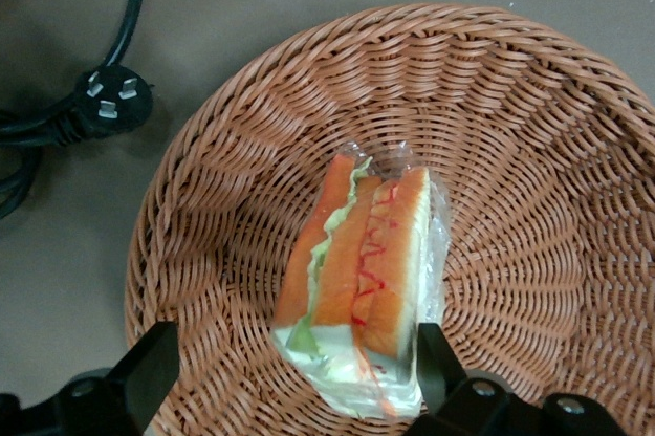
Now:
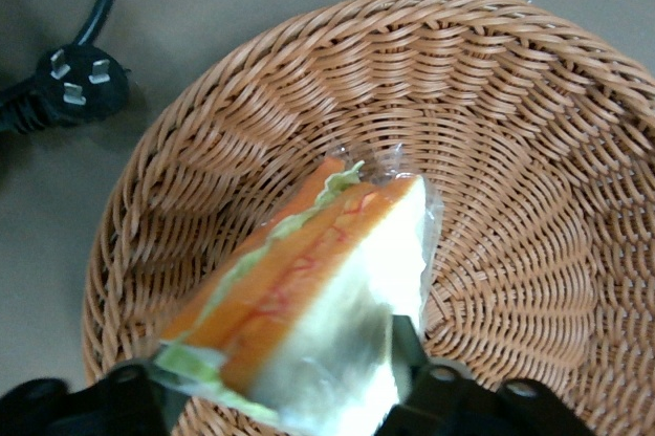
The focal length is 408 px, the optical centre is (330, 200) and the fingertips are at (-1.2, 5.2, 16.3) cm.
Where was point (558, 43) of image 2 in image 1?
[532, 44]
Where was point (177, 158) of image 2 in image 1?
[201, 161]
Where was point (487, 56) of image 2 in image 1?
[471, 58]
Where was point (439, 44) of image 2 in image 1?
[427, 50]
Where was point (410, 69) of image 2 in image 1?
[403, 73]
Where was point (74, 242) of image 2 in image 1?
[109, 240]
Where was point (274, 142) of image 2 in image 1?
[283, 143]
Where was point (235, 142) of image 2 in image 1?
[249, 144]
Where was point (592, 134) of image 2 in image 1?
[571, 124]
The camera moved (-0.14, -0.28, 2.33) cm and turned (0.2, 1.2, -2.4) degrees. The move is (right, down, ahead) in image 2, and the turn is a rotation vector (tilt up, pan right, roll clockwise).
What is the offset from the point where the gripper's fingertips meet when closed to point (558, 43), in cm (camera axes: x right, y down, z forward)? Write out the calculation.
Same point in image 1: (532, 44)
Lens distortion: small
With the camera's turn undone = (532, 44) rotated by (-0.2, -1.2, 2.4) degrees = (527, 56)
Parallax in x = 527 - 558 = -31 px
Pixels from centre = 527 - 330 = 197 px
Depth = (focal length × move right - pixels from centre × move ahead) / parallax = (408 × (-0.14) - 197 × 2.33) / (-31) = (-57.12 - 459.01) / (-31) = -516.13 / (-31) = 16.6 cm
Right of the camera = (x - centre x) × depth / focal length = (558 - 330) × 16.6 / 408 = 9.3 cm
Down from the camera = (y - centre y) × depth / focal length = (43 - 200) × 16.6 / 408 = -6.4 cm
Offset = (right, down, depth) - fingertips = (9.3, -6.4, 16.6) - (-1.2, 5.2, 16.3) = (10.5, -11.6, 0.3) cm
Is that point where the fingertips would close? no
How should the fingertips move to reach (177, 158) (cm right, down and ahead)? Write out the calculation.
Same point in image 1: (201, 161)
Lens distortion: small
With the camera's turn undone = (201, 161) rotated by (-0.2, -1.2, 2.4) degrees = (193, 157)
Parallax in x = 193 - 177 = 16 px
Pixels from centre = 193 - 330 = -137 px
Depth = (focal length × move right - pixels from centre × move ahead) / parallax = (408 × (-0.14) - (-137) × 2.33) / 16 = (-57.12 - (-319.21)) / 16 = 262.09 / 16 = 16.4 cm
Right of the camera = (x - centre x) × depth / focal length = (177 - 330) × 16.4 / 408 = -6.1 cm
Down from the camera = (y - centre y) × depth / focal length = (158 - 200) × 16.4 / 408 = -1.7 cm
Offset = (right, down, depth) - fingertips = (-6.1, -1.7, 16.4) - (-1.2, 5.2, 16.3) = (-4.9, -6.9, 0.1) cm
Is that point where the fingertips would close? no
